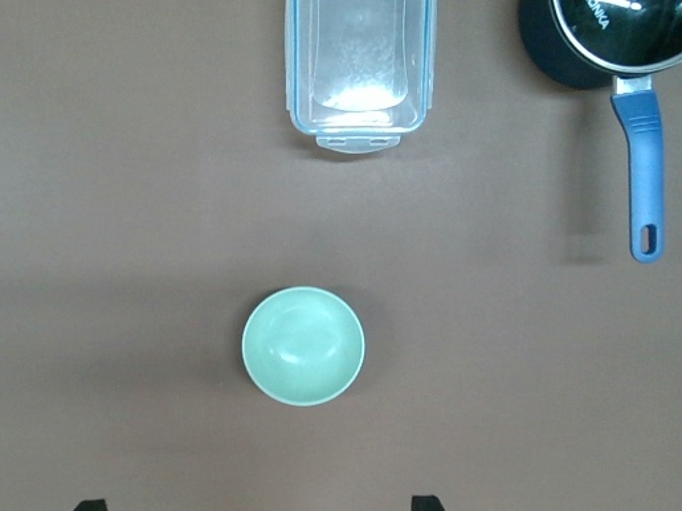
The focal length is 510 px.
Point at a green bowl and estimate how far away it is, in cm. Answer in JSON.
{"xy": [305, 338], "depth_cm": 58.7}
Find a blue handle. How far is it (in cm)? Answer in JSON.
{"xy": [637, 109], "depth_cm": 48.4}
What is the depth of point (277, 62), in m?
0.54
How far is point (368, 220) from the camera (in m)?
0.57
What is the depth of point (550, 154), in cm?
55.2
